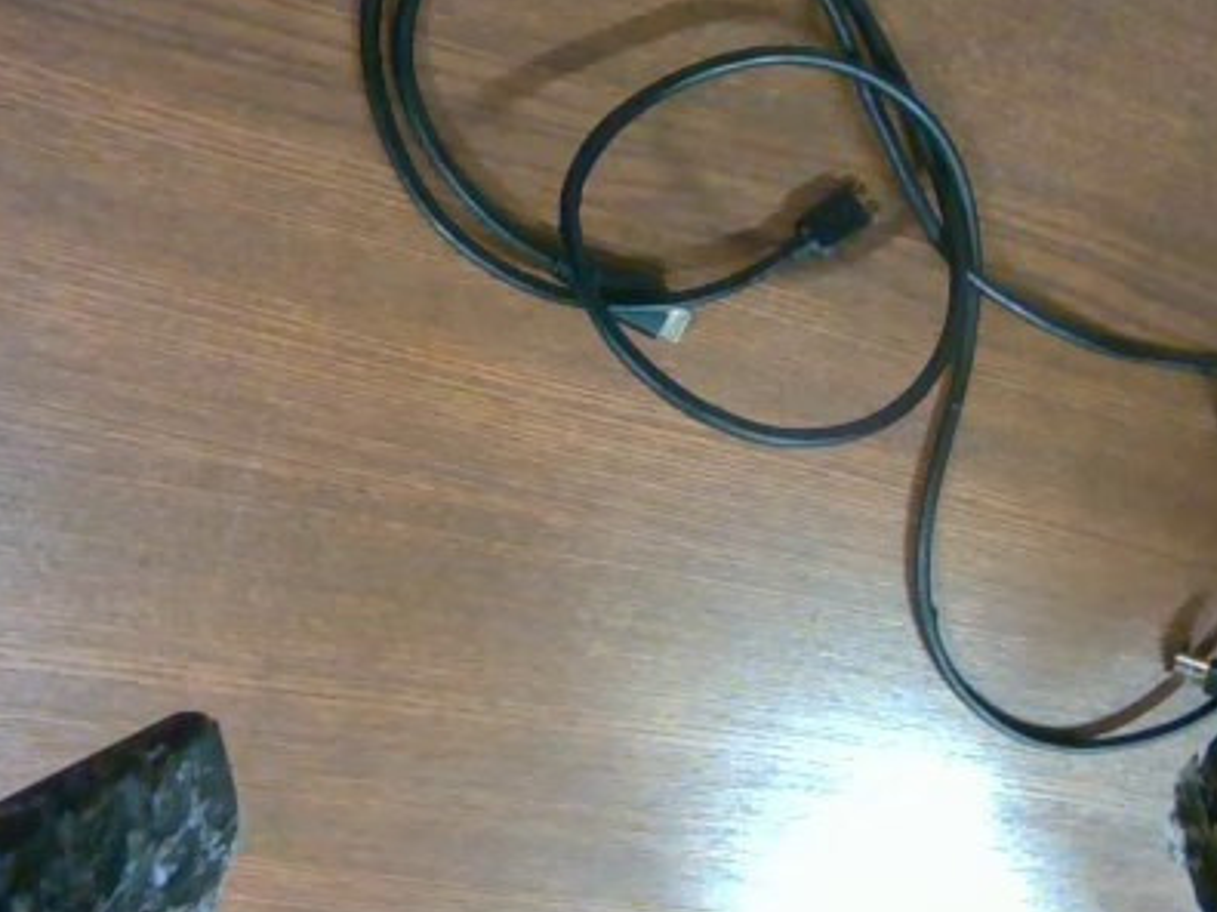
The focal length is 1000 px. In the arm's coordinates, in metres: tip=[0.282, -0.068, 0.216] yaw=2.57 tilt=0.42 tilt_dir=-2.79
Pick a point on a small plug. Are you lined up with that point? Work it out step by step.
Small plug: pixel (836, 220)
Where the gripper would land: (539, 439)
Offset right in the picture ≈ 0.096 m
Offset up in the picture ≈ 0.070 m
Picture right, in the arm's axes = (cos(yaw), sin(yaw)) = (cos(2.57), sin(2.57)) = (-0.841, 0.541)
Picture up, in the arm's axes = (-sin(yaw), cos(yaw)) = (-0.541, -0.841)
Move = offset right * picture right + offset up * picture up = 0.096 * (-0.841, 0.541) + 0.070 * (-0.541, -0.841) = (-0.119, -0.007) m
Target = tip + move = (0.282, -0.068) + (-0.119, -0.007) = (0.163, -0.075) m
Distance to move = sqrt((-0.119)^2 + (-0.007)^2) = 0.119 m
Lined up (within 0.02 m)? 0.119 >= 0.02, so no
